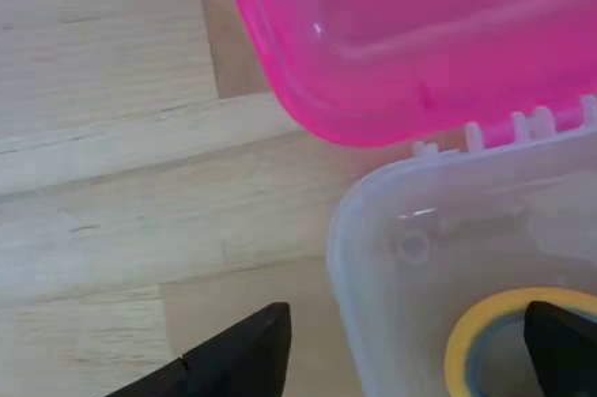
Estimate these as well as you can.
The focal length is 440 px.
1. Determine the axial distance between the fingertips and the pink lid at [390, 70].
Still 1 in.
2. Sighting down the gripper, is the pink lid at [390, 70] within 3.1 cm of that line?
No.
